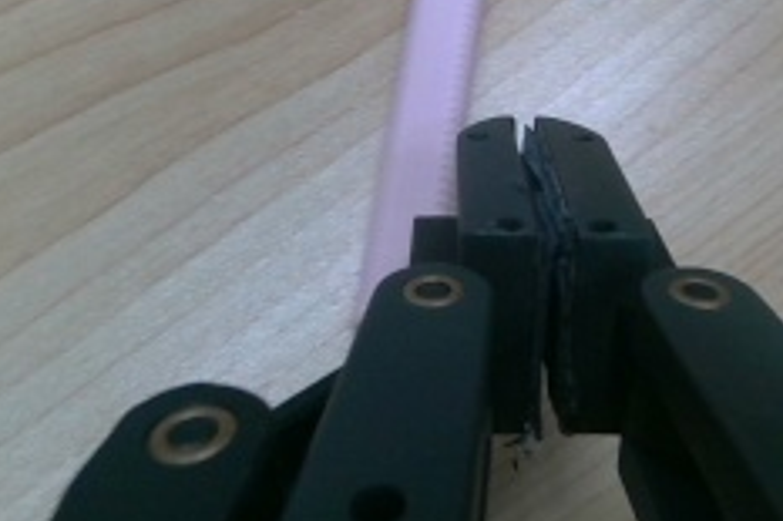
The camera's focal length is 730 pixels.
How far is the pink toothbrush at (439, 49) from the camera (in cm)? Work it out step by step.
True span: about 1.2 cm
Opposite edges: (405, 43), (472, 55)
Apparent span = sqrt((472 - 405)^2 + (55 - 43)^2) = 68 px
Depth = focal length * true span / apparent span = 730 * 1.2 / 68 = 12.9 cm
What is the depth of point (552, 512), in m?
0.106
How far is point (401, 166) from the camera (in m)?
0.122
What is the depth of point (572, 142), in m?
0.100
